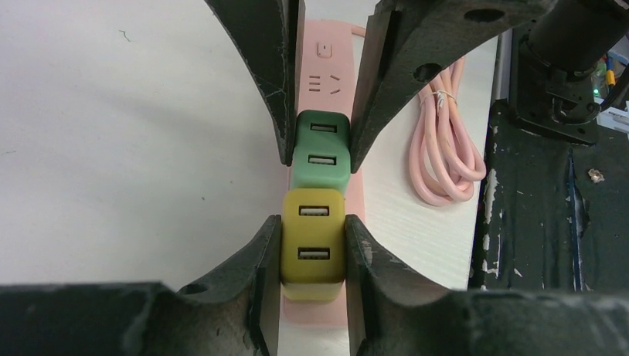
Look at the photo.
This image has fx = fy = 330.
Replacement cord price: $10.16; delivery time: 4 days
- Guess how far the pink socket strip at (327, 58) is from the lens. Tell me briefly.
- The distance from the camera to the pink socket strip at (327, 58) is 246 mm.
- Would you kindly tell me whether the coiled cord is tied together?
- Yes, the coiled cord is held together by a tie.
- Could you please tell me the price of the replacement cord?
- $10.16
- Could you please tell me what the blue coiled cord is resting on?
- The coiled cord is actually pink, and it is resting on a white surface.
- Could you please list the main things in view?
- Power strip, plugs, coiled cord, gripper fingers, white table
